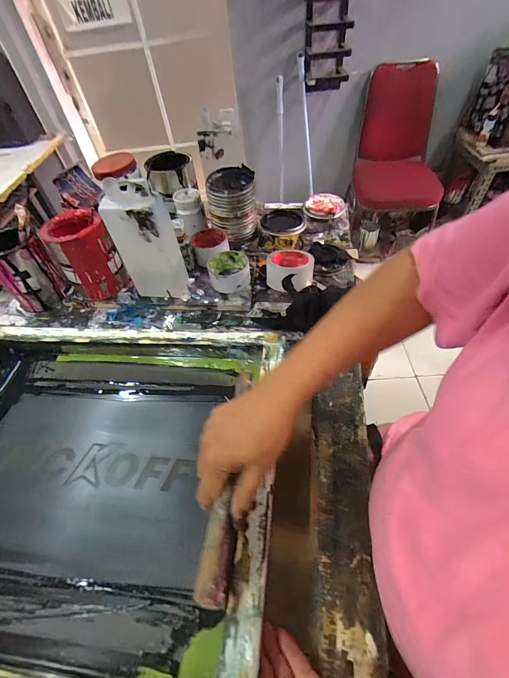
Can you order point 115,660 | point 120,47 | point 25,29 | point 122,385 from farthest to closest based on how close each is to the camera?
point 120,47
point 25,29
point 122,385
point 115,660

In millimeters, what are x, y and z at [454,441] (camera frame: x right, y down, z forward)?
(150, 77, 240)

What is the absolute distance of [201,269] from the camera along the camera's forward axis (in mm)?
712

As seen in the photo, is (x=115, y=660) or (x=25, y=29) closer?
(x=115, y=660)

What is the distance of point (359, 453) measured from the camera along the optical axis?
1.477ft

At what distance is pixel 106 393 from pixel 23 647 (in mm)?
308

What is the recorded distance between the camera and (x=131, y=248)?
1.874 ft

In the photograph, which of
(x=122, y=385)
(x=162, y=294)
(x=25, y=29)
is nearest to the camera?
(x=122, y=385)

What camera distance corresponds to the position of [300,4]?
4.734ft

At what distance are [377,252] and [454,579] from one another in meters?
2.036

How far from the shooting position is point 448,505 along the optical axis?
241 mm

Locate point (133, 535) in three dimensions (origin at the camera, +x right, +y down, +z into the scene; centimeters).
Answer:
(-15.1, 24.5, 39.3)

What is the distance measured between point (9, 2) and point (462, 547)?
2.284 m

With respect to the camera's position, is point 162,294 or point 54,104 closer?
point 162,294

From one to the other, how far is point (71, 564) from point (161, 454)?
155 millimetres

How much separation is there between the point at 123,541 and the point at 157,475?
0.083 meters

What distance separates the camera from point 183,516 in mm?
402

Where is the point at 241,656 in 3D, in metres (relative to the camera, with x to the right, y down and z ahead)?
(-0.012, 0.287, 0.283)

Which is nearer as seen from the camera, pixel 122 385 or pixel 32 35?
pixel 122 385

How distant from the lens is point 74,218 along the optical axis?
24.53 inches

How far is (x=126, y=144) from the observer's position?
6.752 feet

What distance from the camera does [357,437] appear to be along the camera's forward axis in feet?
1.517

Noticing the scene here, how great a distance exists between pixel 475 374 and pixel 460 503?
96 mm
